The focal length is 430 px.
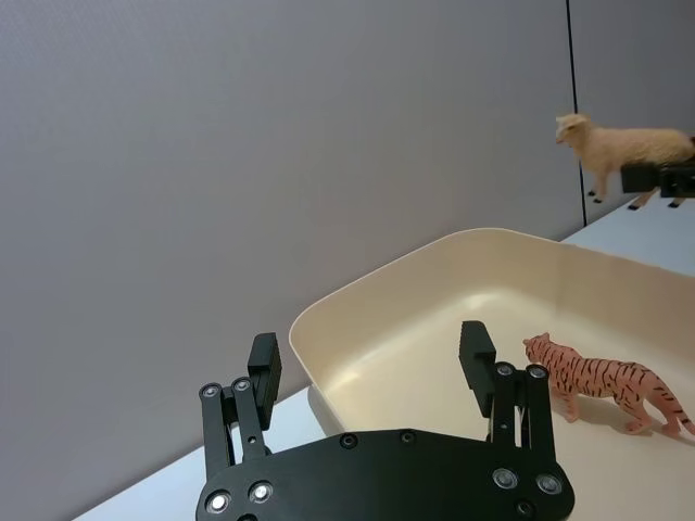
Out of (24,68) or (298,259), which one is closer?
(24,68)

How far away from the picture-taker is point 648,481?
0.26 m

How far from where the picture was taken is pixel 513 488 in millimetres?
106

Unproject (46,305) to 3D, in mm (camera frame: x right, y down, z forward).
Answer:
(-216, 37, 302)

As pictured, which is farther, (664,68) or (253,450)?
(664,68)

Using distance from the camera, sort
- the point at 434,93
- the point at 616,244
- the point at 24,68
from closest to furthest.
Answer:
1. the point at 24,68
2. the point at 434,93
3. the point at 616,244

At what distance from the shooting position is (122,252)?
0.32m

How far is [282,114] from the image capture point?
0.35 m

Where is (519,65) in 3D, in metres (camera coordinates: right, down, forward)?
(0.181, -0.200, 0.451)

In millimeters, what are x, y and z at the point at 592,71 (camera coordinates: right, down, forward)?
(285, -215, 497)

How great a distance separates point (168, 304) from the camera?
34.3cm

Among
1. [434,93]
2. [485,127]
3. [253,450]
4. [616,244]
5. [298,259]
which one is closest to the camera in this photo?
[253,450]

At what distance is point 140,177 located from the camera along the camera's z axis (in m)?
0.31

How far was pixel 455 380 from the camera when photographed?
366mm

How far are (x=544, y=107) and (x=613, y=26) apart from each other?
0.13 m

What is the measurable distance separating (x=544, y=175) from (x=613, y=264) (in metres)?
0.20

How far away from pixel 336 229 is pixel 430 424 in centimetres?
18.5

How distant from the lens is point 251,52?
327 mm

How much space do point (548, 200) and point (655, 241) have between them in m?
0.13

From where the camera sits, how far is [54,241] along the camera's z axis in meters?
0.30

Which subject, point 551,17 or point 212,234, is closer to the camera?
point 212,234

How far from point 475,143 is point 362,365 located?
0.26 meters

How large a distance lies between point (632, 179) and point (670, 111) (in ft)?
1.42
